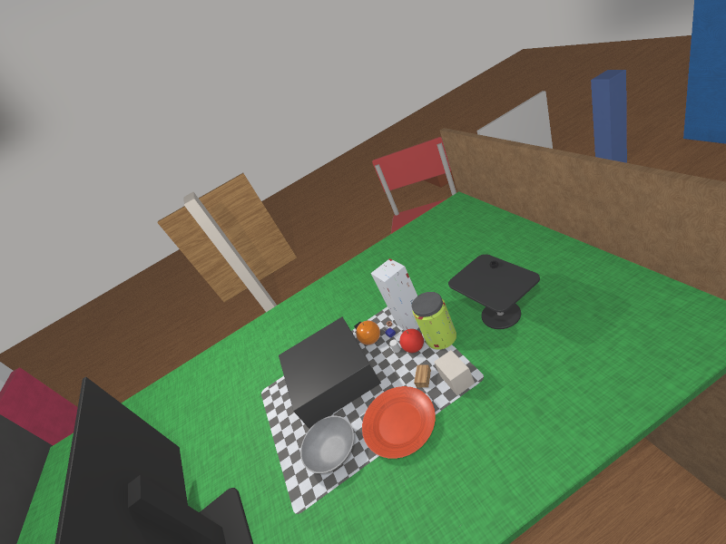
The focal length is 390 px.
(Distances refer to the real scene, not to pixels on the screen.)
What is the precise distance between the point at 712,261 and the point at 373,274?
750 millimetres

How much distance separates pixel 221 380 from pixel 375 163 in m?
1.525

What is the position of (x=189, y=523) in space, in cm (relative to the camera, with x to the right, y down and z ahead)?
(-35.2, 51.0, 78.4)

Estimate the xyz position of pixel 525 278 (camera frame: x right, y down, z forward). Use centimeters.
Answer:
(39.4, 1.6, 93.7)

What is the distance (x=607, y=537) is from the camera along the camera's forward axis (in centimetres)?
127.4

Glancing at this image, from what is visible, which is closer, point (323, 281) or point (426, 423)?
point (426, 423)

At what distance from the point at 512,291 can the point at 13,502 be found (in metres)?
1.582

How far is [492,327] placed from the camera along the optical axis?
40.49 inches

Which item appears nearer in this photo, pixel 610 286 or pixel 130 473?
pixel 130 473

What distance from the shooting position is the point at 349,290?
141.6 cm

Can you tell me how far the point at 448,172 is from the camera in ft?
7.468

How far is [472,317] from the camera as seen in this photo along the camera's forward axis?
108.8 cm

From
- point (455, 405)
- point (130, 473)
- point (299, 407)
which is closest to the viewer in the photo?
point (130, 473)

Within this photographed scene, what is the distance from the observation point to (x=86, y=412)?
2.533 ft

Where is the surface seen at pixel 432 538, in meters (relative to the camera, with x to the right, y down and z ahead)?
(0.129, 0.496, 0.721)

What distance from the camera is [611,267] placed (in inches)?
40.63

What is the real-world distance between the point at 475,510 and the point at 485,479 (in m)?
0.061

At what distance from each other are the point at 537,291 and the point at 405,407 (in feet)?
1.588

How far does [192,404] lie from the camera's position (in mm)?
1277

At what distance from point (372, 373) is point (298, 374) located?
0.211 meters

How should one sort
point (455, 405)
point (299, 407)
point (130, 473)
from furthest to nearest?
point (299, 407) > point (455, 405) > point (130, 473)

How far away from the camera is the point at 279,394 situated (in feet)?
3.789

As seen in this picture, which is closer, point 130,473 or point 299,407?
point 130,473
